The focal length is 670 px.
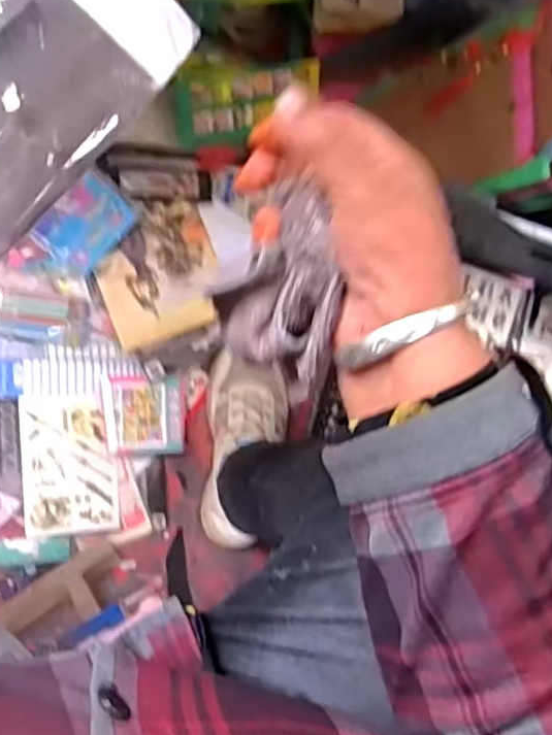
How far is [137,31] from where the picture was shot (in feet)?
1.020

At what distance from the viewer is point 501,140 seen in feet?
2.427

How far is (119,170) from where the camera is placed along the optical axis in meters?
0.771

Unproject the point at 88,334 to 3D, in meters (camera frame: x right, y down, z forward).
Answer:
(-0.224, -0.037, 0.750)

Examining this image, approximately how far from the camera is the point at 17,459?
70.4 cm

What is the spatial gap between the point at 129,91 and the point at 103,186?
445 millimetres

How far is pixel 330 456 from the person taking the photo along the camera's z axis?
1.114 ft

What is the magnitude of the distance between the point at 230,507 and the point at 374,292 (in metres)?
0.439

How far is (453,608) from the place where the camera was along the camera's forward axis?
0.986ft

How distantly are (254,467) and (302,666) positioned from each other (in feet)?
0.867

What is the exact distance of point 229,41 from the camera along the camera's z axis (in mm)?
771

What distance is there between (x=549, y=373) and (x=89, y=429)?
0.554 metres

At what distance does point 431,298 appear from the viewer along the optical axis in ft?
0.962

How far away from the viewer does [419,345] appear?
29.1cm

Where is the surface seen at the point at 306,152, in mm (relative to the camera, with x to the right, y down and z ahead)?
(8, -88, 290)

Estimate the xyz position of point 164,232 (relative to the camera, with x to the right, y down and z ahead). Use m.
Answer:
(-0.139, -0.156, 0.782)
